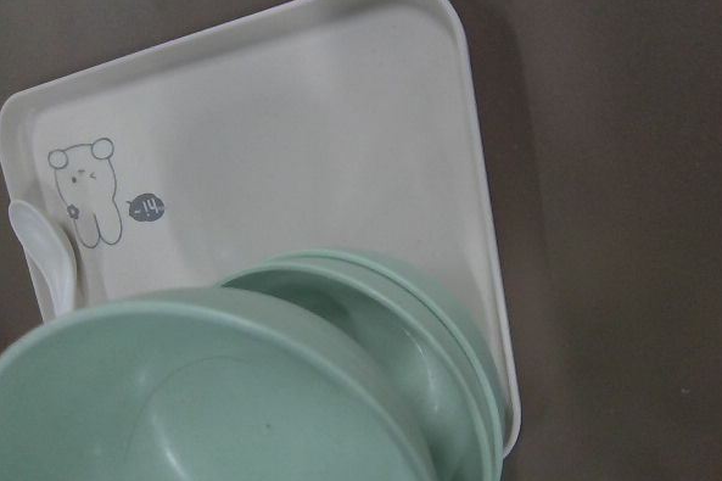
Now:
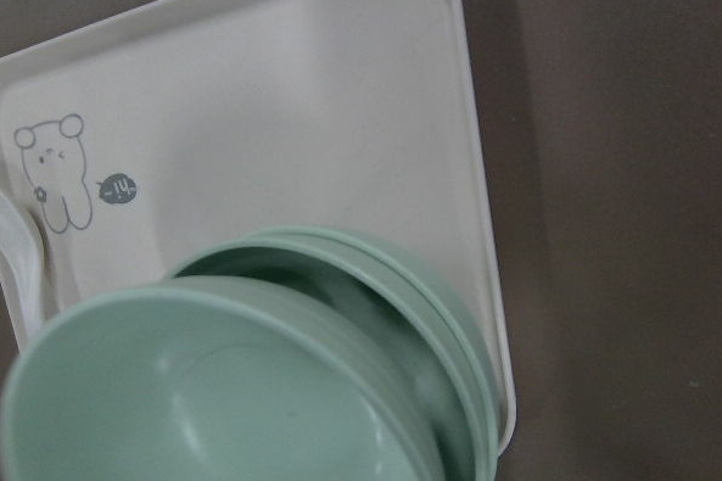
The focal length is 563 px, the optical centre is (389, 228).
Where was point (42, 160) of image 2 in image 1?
[74, 179]
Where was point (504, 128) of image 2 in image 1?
[507, 154]
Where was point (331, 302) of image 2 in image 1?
[348, 314]
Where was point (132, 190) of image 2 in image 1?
[160, 209]
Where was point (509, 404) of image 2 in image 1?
[514, 408]
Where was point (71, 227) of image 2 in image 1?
[102, 242]
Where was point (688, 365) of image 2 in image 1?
[678, 372]
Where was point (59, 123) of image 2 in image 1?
[90, 146]
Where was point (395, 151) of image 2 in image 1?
[406, 175]
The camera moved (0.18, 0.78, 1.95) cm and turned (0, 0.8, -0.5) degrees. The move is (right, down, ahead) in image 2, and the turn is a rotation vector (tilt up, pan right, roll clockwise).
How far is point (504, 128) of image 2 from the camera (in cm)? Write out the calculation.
Match in image 1: (507, 154)
Lens distortion: small
Without the rotation = (507, 154) rotated by (0, -0.8, 0.5) degrees = (499, 155)
Disparity in y = 155 - 128 = 27 px
Pixels from centre = 155 - 228 = -73 px
Depth = (focal length × move down - pixels from centre × move ahead) / disparity = (563 × 0.78 - (-73) × 1.95) / 27 = (439.14 - (-142.35)) / 27 = 581.49 / 27 = 21.5 cm
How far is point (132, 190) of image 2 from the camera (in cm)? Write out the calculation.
Match in image 1: (160, 209)
Lens distortion: small
Without the rotation = (160, 209) rotated by (0, -0.8, 0.5) degrees = (151, 207)
Disparity in x = 151 - 132 = 19 px
Pixels from centre = 151 - 389 = -238 px
Depth = (focal length × move right - pixels from centre × move ahead) / disparity = (563 × 0.18 - (-238) × 1.95) / 19 = (101.34 - (-464.1)) / 19 = 565.44 / 19 = 29.8 cm
